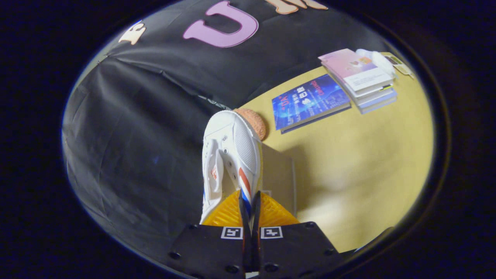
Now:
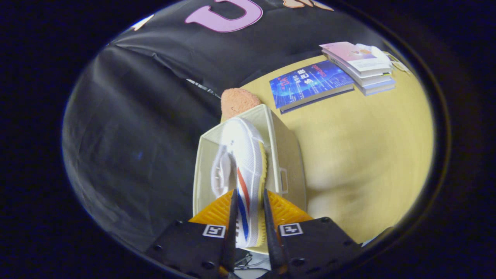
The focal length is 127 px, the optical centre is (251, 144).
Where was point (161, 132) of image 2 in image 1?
[177, 147]
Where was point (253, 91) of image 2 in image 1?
[257, 110]
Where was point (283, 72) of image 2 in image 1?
[284, 90]
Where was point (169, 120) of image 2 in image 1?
[184, 136]
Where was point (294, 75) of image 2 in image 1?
[294, 94]
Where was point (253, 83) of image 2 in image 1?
[258, 100]
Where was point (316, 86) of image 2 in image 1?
[312, 108]
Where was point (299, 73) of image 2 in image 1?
[298, 91]
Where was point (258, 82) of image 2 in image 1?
[262, 100]
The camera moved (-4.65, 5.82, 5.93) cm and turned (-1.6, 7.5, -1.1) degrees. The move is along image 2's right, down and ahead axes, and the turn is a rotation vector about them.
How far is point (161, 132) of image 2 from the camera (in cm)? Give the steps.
In image 1: (177, 147)
Lens distortion: too large to triangulate
Depth ~ 48.7 cm
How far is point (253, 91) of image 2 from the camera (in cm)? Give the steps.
In image 1: (257, 110)
Lens distortion: too large to triangulate
Depth ~ 55.1 cm
